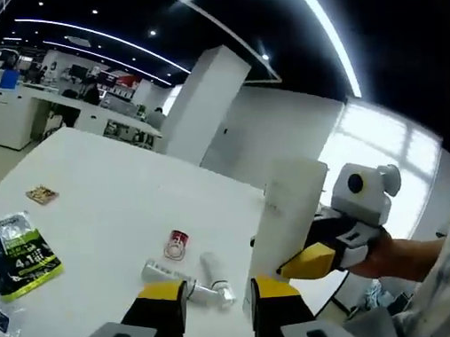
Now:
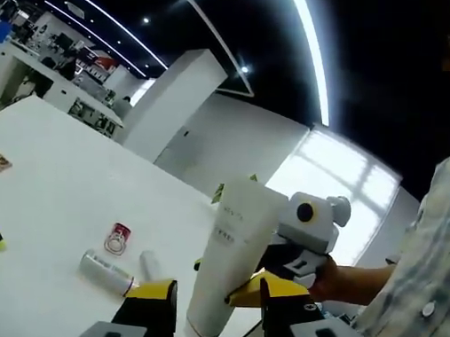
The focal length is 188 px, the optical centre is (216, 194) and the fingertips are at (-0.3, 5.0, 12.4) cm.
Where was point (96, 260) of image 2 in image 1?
[157, 268]
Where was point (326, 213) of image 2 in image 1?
[376, 182]
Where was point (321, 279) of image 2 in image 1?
[374, 253]
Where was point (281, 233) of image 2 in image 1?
[335, 207]
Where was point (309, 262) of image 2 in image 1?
[362, 234]
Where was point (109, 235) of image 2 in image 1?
[168, 243]
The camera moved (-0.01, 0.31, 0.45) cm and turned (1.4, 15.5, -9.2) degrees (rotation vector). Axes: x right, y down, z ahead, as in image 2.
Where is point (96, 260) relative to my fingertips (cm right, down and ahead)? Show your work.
Same point in image 1: (157, 268)
Lens distortion: too large to triangulate
Depth: about 21.6 cm
Right of the camera: about -17.1 cm
Down from the camera: about 9.3 cm
From the fingertips = (right, down, depth) - fingertips = (-17.1, 9.3, 21.6) - (-0.3, 5.0, 12.4) = (-16.8, 4.3, 9.2) cm
Between the fingers? no
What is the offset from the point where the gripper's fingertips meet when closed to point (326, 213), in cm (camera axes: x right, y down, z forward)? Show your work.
Same point in image 1: (376, 182)
Lens distortion: too large to triangulate
Depth: about 19.2 cm
Right of the camera: about 12.8 cm
Down from the camera: about 2.2 cm
From the fingertips = (right, down, depth) - fingertips = (12.8, 2.2, 19.2) - (-0.3, 5.0, 12.4) = (13.1, -2.8, 6.8) cm
Between the fingers? no
